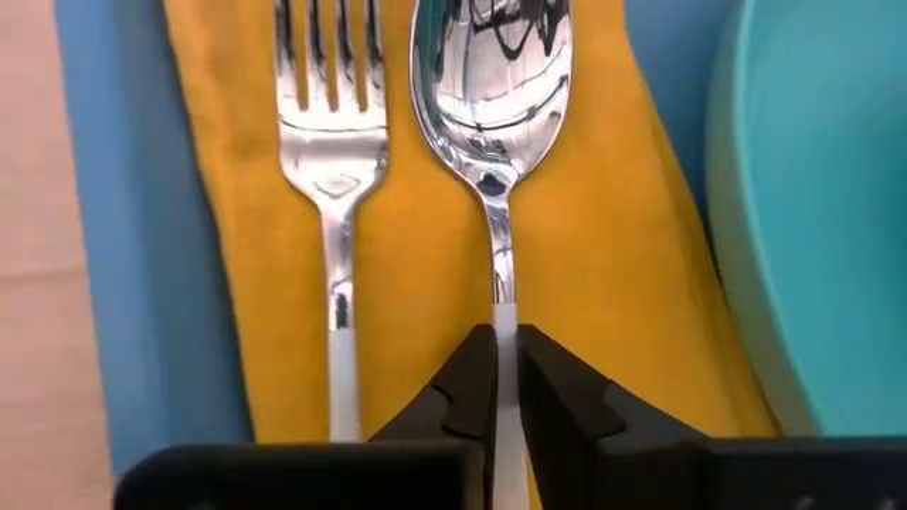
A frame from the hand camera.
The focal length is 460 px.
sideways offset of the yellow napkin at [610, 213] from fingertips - 3 centimeters right.
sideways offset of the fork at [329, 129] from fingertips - 4 centimeters left.
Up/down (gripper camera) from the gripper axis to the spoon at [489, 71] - Up.
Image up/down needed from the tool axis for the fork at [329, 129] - Up.
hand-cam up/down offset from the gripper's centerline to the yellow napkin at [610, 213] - 3 centimeters up.
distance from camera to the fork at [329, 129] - 11 centimeters.
